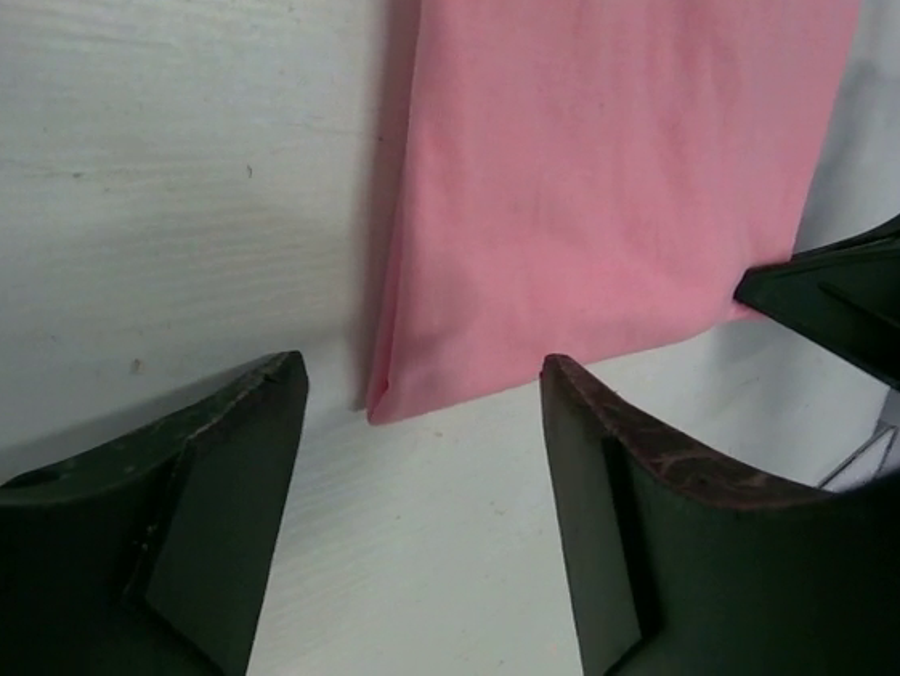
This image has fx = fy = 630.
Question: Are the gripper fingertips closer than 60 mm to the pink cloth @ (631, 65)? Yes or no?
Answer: no

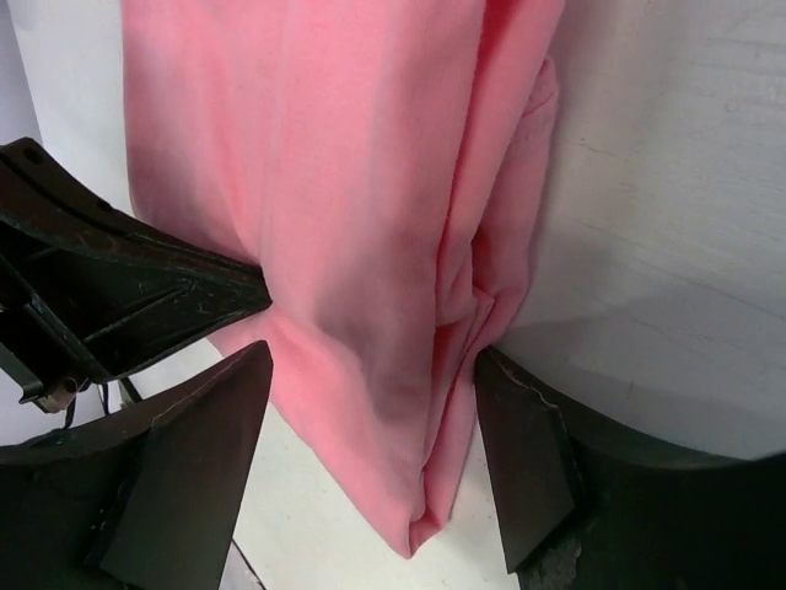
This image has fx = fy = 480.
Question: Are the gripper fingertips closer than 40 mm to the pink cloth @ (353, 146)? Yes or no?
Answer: no

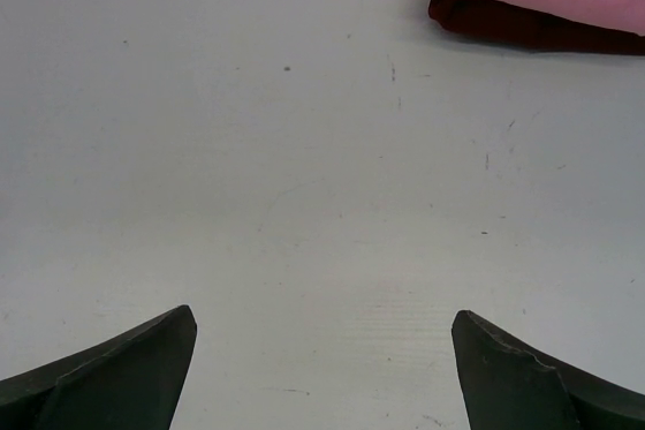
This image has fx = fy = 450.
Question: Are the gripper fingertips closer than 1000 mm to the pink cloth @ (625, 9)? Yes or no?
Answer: yes

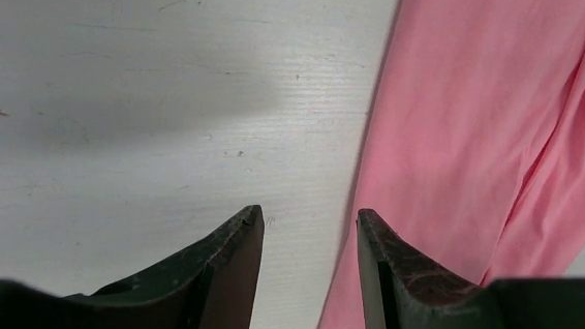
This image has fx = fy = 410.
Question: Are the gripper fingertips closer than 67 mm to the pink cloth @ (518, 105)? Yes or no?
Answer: no

